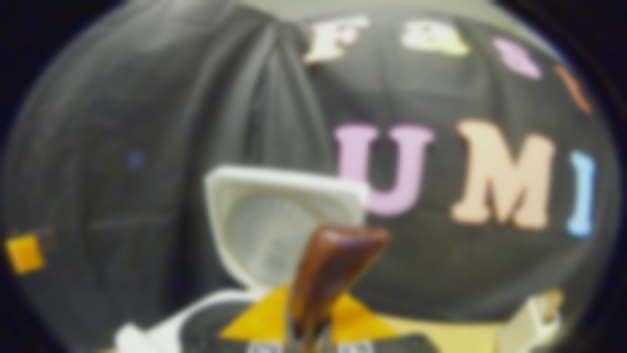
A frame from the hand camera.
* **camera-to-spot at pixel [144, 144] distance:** 59.0 cm.
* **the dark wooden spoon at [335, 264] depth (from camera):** 7.0 cm.
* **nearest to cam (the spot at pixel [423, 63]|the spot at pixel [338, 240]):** The spot at pixel [338, 240].
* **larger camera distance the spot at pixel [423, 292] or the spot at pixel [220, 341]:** The spot at pixel [423, 292].
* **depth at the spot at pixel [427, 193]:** 54.8 cm.
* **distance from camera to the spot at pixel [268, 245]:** 29.4 cm.
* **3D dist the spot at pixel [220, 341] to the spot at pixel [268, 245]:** 24.8 cm.
